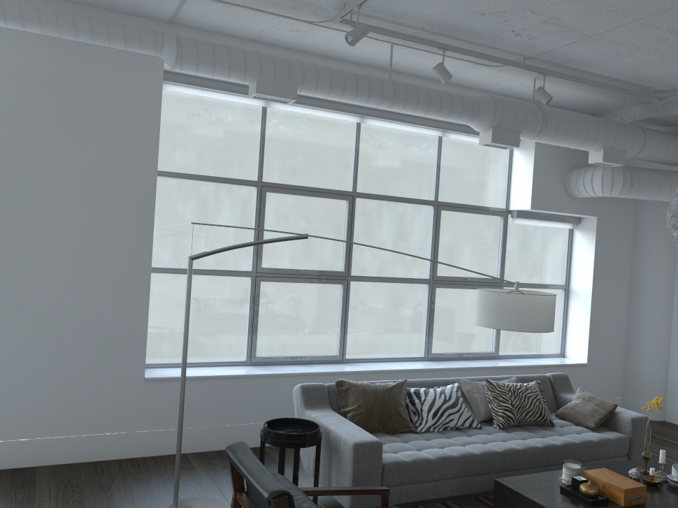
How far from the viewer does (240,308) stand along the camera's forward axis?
2008 cm

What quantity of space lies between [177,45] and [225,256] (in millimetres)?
15873

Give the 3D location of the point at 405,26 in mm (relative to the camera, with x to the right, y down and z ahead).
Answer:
(467, -1592, 4330)

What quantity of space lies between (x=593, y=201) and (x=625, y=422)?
272cm

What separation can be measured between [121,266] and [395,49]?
2.66m

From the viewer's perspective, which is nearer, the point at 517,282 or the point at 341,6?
the point at 517,282

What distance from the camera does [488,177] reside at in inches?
1074

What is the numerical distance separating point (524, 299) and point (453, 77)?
9.39 ft

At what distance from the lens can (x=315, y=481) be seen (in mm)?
3771

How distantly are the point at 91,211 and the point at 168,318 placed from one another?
14305mm

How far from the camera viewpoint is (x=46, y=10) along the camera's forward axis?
3.66m

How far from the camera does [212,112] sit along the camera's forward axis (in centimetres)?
1928

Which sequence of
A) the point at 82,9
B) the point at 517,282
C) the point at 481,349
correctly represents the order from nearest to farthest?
1. the point at 517,282
2. the point at 82,9
3. the point at 481,349

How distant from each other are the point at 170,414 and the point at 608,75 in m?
4.44

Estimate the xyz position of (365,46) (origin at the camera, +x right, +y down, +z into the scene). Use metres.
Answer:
(0.20, -1.61, 4.82)

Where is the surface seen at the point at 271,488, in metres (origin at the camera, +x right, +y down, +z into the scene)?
(-0.26, 0.92, 2.43)

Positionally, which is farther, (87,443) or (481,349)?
(481,349)

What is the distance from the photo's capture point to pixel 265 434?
373 centimetres

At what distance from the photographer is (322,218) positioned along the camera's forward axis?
22767 millimetres

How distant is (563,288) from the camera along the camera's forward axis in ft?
22.5

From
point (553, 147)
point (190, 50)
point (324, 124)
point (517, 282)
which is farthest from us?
point (324, 124)

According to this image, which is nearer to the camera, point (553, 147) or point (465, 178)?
point (553, 147)

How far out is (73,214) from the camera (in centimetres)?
437
